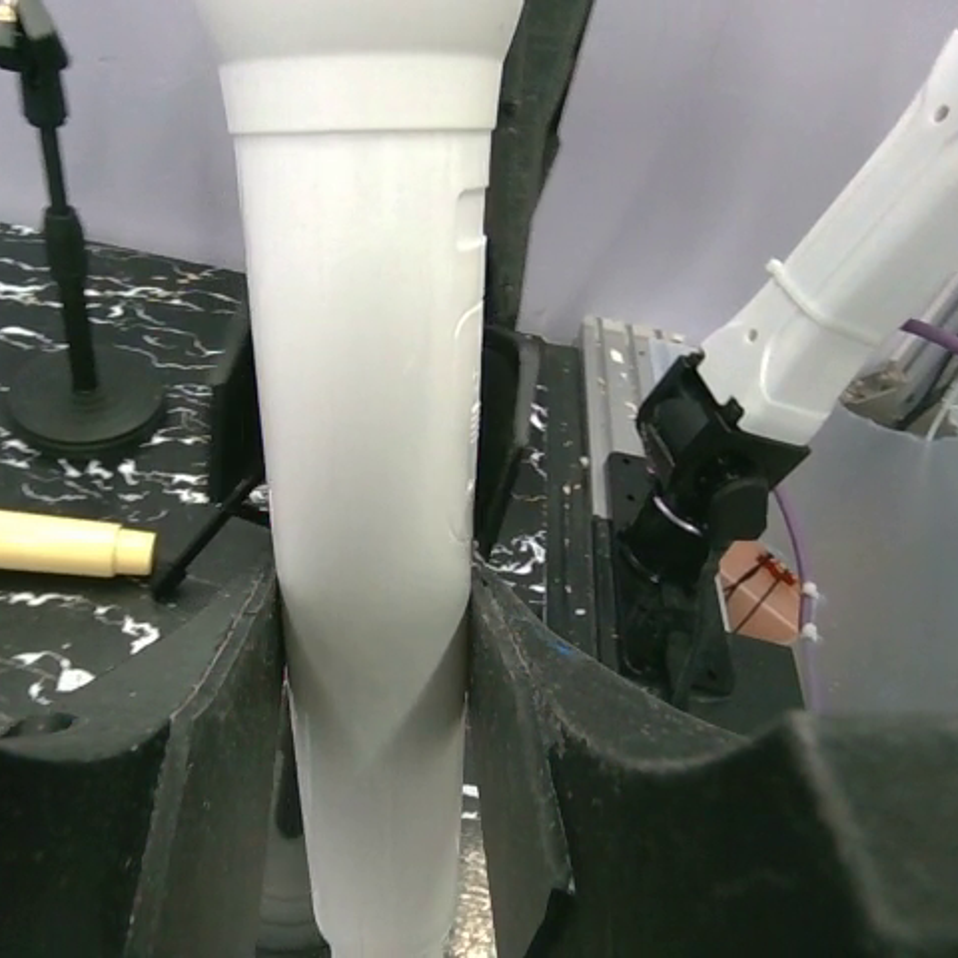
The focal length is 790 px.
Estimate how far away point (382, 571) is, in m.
0.117
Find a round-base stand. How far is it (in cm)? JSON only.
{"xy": [102, 424], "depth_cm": 52.7}
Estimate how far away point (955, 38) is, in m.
0.324
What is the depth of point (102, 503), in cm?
49.9
